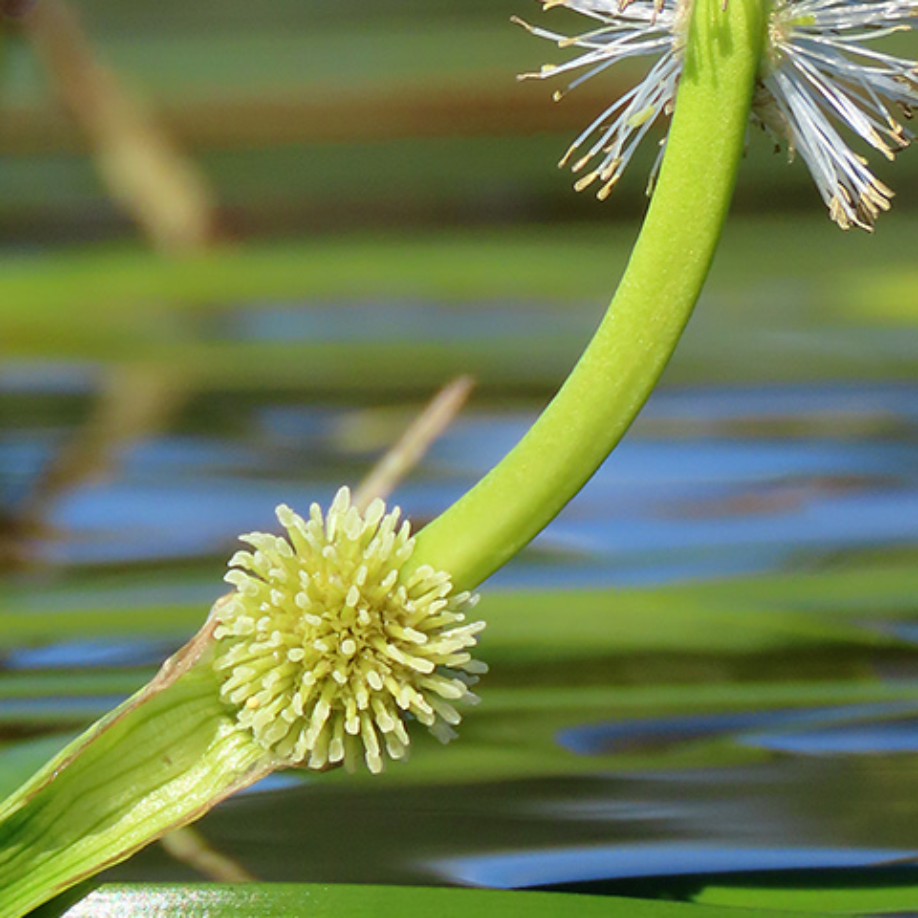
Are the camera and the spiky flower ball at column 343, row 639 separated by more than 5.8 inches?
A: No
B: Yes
B
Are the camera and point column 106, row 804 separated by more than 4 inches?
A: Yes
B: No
A
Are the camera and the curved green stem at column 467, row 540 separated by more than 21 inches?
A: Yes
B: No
B
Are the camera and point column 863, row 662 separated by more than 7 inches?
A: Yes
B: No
A
